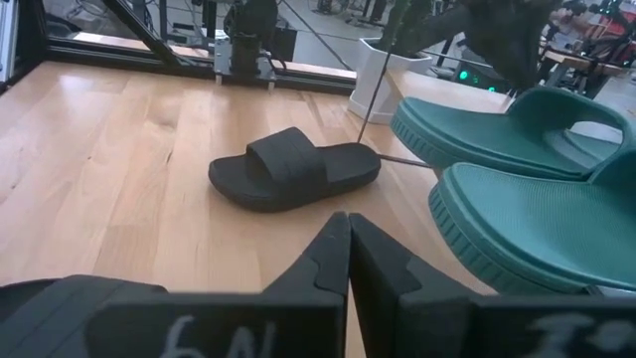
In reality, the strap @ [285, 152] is nine centimetres wide.
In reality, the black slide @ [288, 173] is ten centimetres wide.
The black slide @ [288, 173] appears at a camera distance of thirty-seven centimetres.
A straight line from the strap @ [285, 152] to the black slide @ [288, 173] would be three centimetres long.
